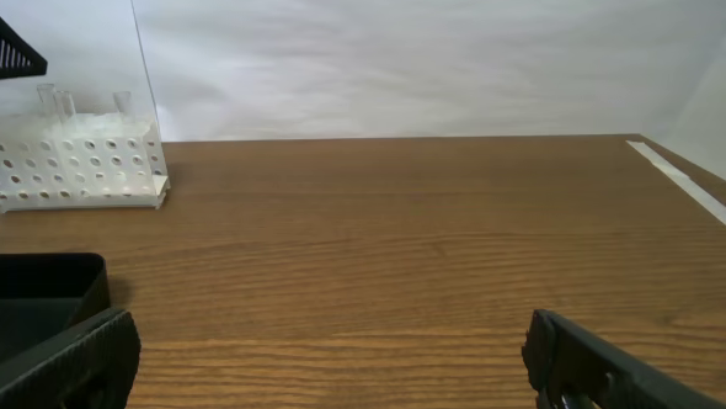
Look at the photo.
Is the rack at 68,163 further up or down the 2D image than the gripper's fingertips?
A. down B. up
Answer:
B
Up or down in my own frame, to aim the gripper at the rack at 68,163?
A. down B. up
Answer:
A
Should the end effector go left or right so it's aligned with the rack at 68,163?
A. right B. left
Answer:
B
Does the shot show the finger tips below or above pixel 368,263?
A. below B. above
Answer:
A
